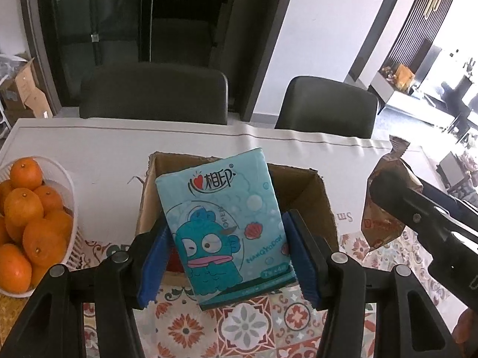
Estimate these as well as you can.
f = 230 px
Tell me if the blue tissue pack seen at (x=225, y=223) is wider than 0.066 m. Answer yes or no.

No.

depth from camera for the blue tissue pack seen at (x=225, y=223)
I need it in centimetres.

9.9 cm.

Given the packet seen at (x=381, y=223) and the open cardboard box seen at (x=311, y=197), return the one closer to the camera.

The packet.

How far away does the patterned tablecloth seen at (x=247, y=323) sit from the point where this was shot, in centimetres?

29.0 cm.

